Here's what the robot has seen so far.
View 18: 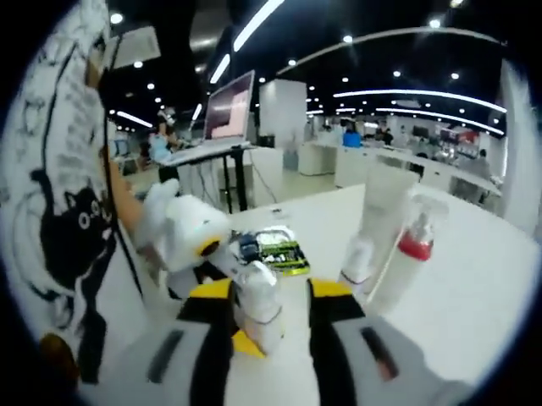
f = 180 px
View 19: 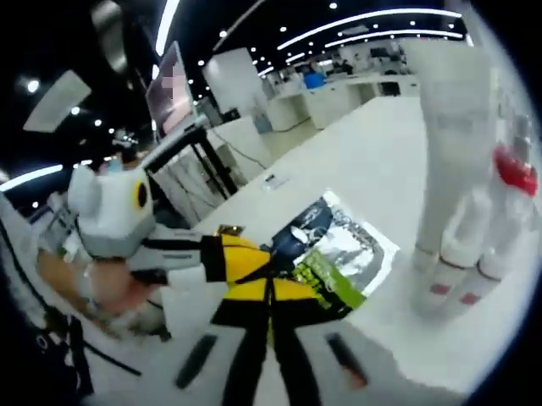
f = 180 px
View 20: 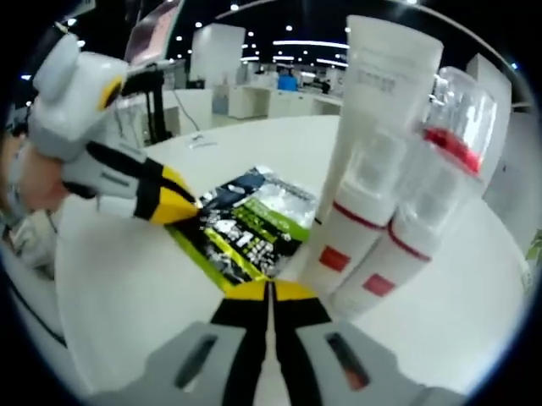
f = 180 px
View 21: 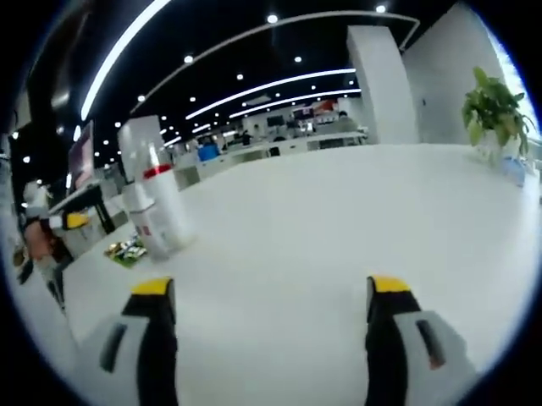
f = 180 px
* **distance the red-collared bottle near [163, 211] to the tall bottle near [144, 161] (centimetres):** 8
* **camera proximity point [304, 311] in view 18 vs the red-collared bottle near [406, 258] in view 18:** red-collared bottle near [406, 258] in view 18
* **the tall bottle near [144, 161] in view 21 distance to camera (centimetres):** 21
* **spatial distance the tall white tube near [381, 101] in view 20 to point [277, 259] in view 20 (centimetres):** 13
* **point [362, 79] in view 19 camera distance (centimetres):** 176
